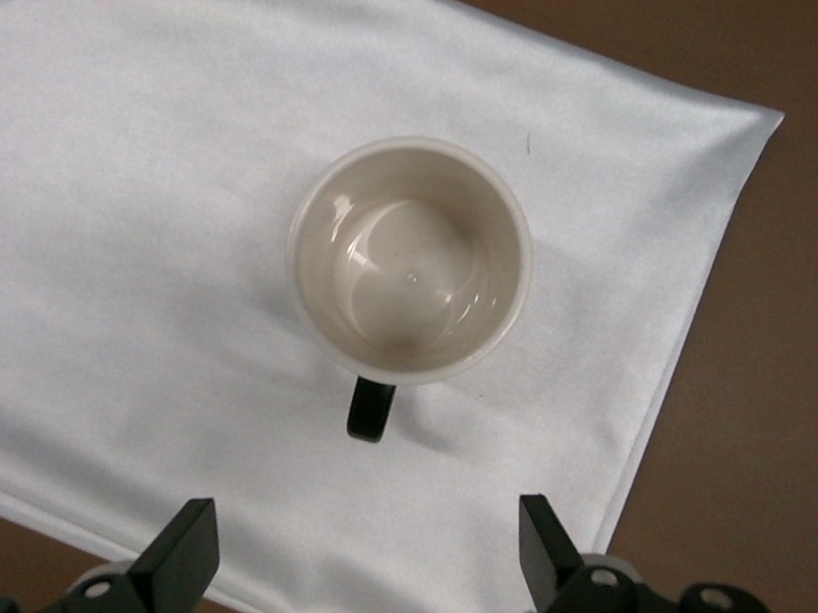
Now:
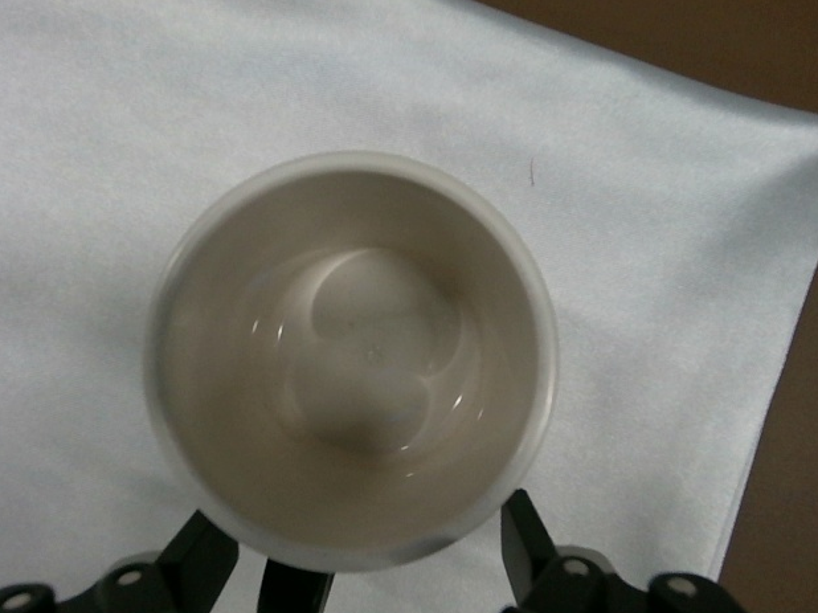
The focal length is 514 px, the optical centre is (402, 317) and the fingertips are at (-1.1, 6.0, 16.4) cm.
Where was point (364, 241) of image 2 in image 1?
[406, 195]
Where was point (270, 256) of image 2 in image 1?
[347, 202]
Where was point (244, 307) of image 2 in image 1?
[328, 241]
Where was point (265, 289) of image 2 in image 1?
[339, 228]
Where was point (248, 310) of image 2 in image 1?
[330, 243]
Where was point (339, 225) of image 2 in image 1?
[392, 182]
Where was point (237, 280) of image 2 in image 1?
[328, 218]
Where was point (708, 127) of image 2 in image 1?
[659, 110]
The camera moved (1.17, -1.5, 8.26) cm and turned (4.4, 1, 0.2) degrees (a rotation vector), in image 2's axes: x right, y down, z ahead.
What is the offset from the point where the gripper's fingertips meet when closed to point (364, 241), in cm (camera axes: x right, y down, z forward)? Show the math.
Match in image 1: (406, 195)
Lens distortion: small
Without the rotation = (406, 195) rotated by (-4.4, -1, -0.2) degrees = (397, 236)
Shift in x = 397 - 364 = 33 px
Pixels from centre = 397 - 402 = -5 px
Depth = (focal length × move right - pixels from centre × move ahead) / shift = (514 × 1.17 - (-5) × 8.26) / 33 = (601.38 - (-41.3)) / 33 = 642.68 / 33 = 19.5 cm
Right of the camera = (x - centre x) × depth / focal length = (364 - 402) × 19.5 / 514 = -1.4 cm
Down from the camera = (y - centre y) × depth / focal length = (241 - 317) × 19.5 / 514 = -2.9 cm
From the fingertips = (right, down, depth) - fingertips = (-1.4, -2.9, 19.5) - (-1.1, 6.0, 16.4) = (-0.3, -8.9, 3.1) cm
Between the fingers? no
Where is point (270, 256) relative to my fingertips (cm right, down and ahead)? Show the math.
Match in image 1: (347, 202)
Lens distortion: small
Without the rotation = (347, 202) rotated by (-4.4, -1, -0.2) degrees = (338, 243)
Shift in x = 338 - 270 = 68 px
Pixels from centre = 338 - 402 = -64 px
Depth = (focal length × move right - pixels from centre × move ahead) / shift = (514 × 1.17 - (-64) × 8.26) / 68 = (601.38 - (-528.64)) / 68 = 1130.02 / 68 = 16.6 cm
Right of the camera = (x - centre x) × depth / focal length = (270 - 402) × 16.6 / 514 = -4.3 cm
Down from the camera = (y - centre y) × depth / focal length = (256 - 317) × 16.6 / 514 = -2.0 cm
From the fingertips = (right, down, depth) - fingertips = (-4.3, -2.0, 16.6) - (-1.1, 6.0, 16.4) = (-3.2, -8.0, 0.2) cm
Between the fingers? no
